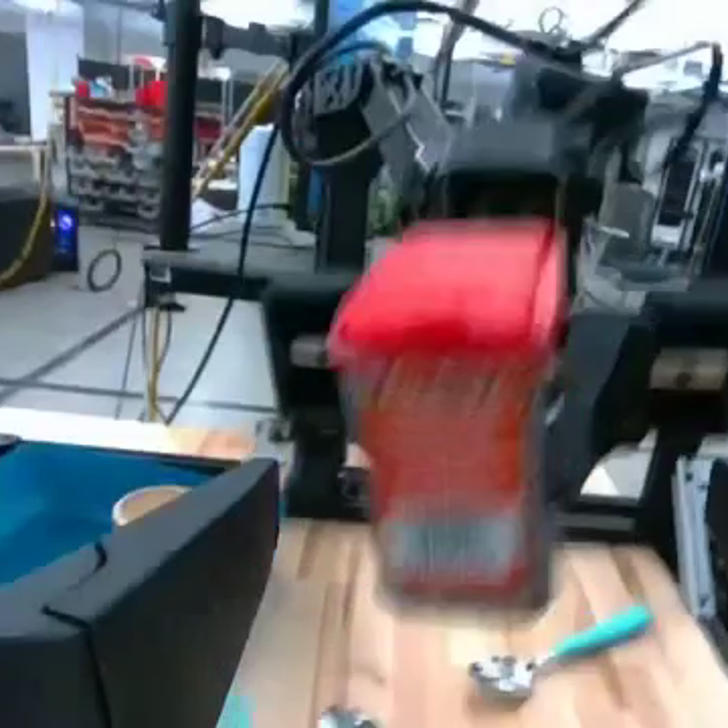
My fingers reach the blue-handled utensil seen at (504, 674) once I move 1 inch right, 13 inches down and 11 inches forward.
